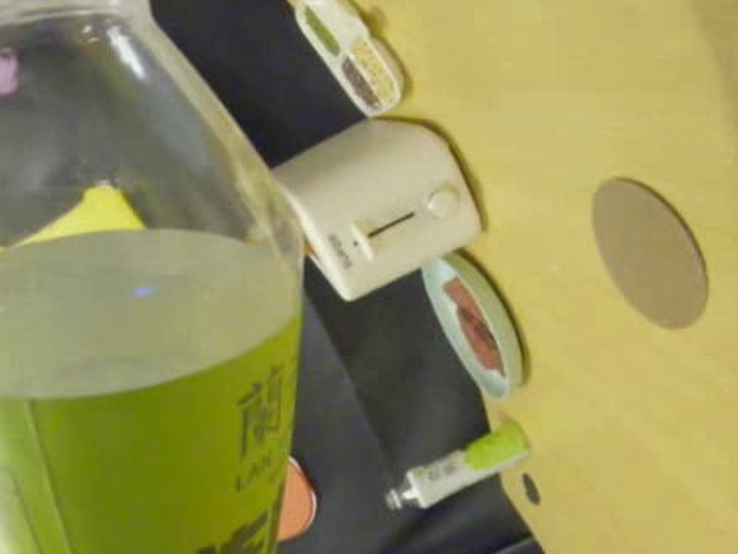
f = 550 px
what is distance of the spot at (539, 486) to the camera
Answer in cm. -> 83.1 cm
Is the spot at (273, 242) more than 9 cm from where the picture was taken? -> no
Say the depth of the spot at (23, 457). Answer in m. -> 0.053 m
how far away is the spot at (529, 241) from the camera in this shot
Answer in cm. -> 53.9 cm
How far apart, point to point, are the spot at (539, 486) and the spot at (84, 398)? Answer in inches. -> 36.3 in
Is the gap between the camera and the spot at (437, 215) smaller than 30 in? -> yes
